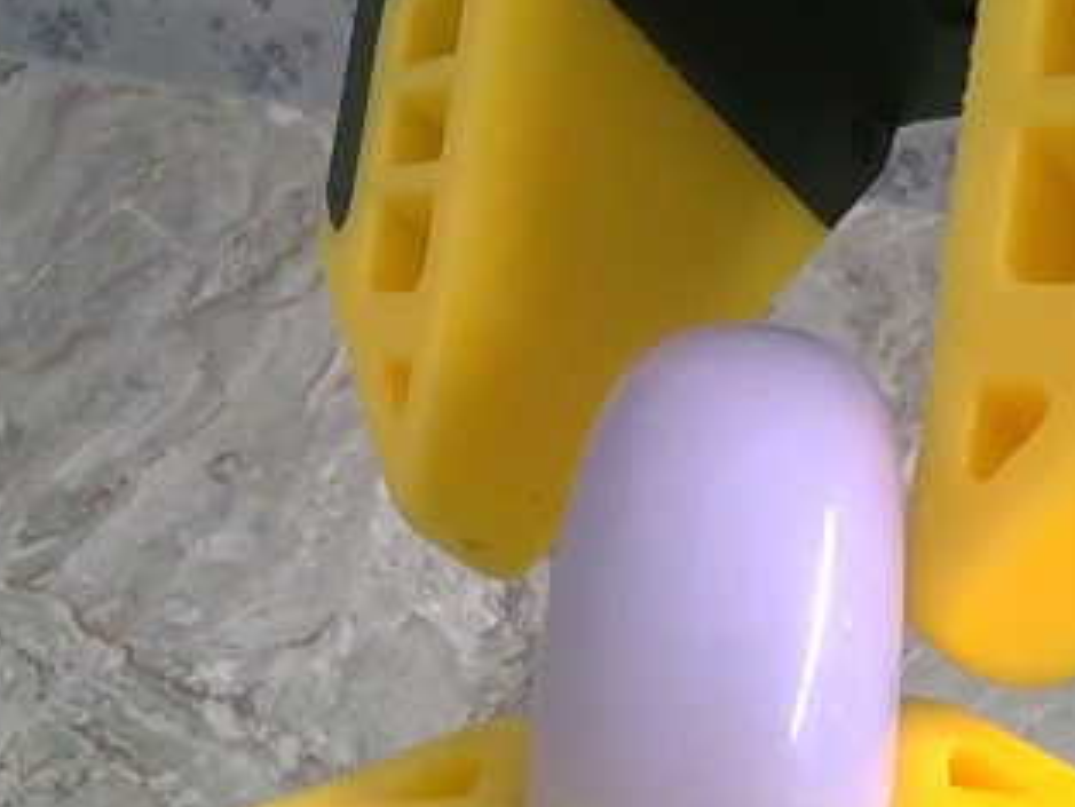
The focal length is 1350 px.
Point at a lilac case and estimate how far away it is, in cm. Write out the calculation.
Location: (712, 606)
Endpoints: (534, 698), (892, 742)
Size in pixels = √((892 - 534)² + (742 - 698)²) = 361 px
True size ≈ 1.9 cm
Depth = focal length × true size / size in pixels = 1350 × 1.9 / 361 = 7.1 cm
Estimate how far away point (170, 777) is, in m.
0.382
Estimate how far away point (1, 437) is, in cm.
47.4
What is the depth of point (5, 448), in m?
0.470
